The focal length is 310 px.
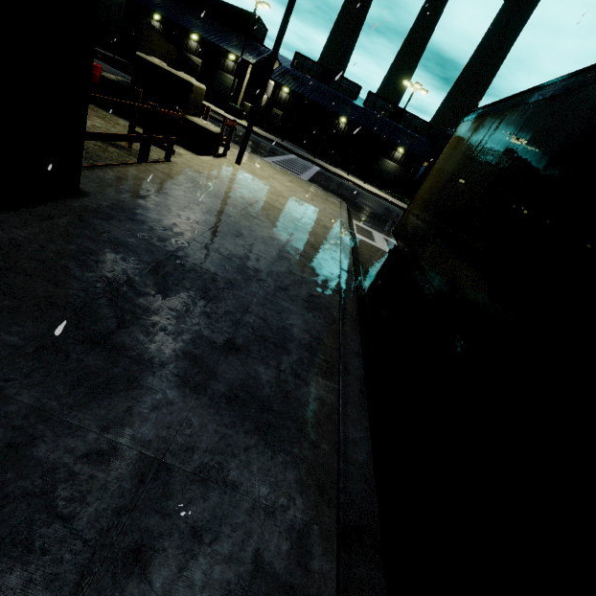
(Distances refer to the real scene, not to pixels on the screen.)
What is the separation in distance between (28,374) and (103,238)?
84.3 inches

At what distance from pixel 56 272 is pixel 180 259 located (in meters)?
1.41

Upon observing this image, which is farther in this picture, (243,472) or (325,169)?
(325,169)

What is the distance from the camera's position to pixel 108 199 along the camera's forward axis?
15.0ft

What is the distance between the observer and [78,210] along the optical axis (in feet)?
12.9

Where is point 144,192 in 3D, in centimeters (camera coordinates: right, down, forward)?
(-272, -187, 537)

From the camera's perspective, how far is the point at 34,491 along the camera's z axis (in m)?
1.57

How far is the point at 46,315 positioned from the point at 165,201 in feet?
11.6

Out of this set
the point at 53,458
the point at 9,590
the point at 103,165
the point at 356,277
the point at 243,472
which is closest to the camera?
the point at 9,590

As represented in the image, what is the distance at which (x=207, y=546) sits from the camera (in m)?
1.70

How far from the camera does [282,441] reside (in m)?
2.45

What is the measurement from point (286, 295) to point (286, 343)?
43.7 inches

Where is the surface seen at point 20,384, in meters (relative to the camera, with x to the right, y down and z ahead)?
(-1.77, 0.55, 1.95)

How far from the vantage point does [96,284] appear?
9.81ft

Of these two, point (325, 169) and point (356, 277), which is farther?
point (325, 169)

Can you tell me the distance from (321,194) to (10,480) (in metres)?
13.8

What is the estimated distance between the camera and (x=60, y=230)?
11.3 ft

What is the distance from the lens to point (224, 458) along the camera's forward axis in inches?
84.2

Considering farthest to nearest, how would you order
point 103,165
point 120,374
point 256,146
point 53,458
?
point 256,146 → point 103,165 → point 120,374 → point 53,458

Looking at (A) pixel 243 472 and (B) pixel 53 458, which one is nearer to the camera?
(B) pixel 53 458

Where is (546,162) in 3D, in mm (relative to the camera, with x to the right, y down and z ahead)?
(2469, -1347, 3052)

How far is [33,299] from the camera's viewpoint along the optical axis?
8.27 feet

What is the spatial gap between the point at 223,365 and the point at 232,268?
1946 mm
